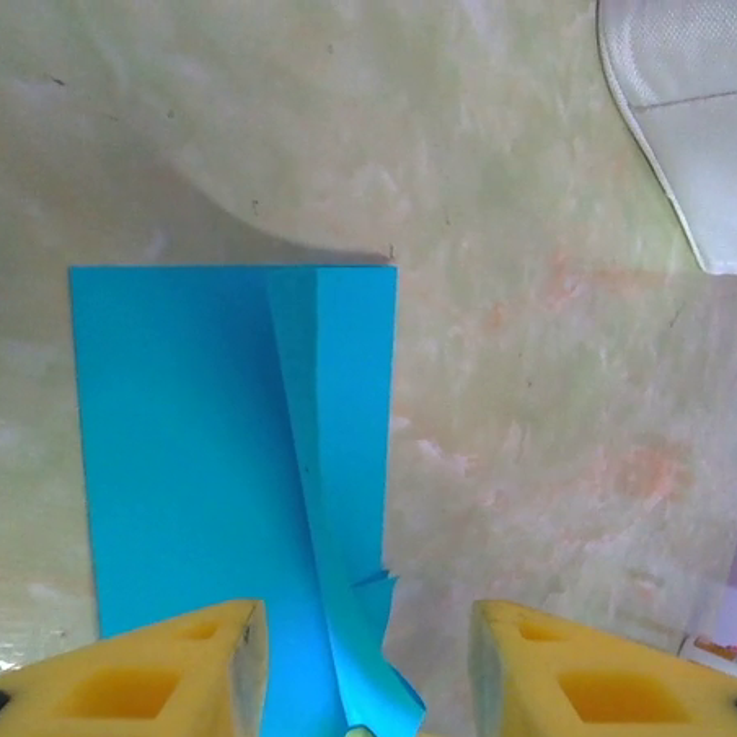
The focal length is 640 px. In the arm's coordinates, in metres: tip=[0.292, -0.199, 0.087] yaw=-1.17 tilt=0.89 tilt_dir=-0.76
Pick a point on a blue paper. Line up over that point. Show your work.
Blue paper: pixel (206, 514)
Where the gripper would land: (124, 480)
Gap right in the image ≈ 0.021 m
Gap up in the image ≈ -0.014 m
Image right, in the arm's axes = (cos(yaw), sin(yaw)) = (cos(-1.17), sin(-1.17)) = (0.390, -0.921)
Image up, in the arm's axes = (-sin(yaw), cos(yaw)) = (0.921, 0.390)
Move = gap right × image right + gap up × image up = 0.021 × (0.390, -0.921) + (-0.014) × (0.921, 0.390) = (-0.005, -0.025) m
Target = tip + move = (0.292, -0.199) + (-0.005, -0.025) = (0.287, -0.224) m
Length of the move = √((-0.005)² + (-0.025)²) = 0.025 m
Lined up before the move (within 0.02 m)? 0.025 ≥ 0.02, so no
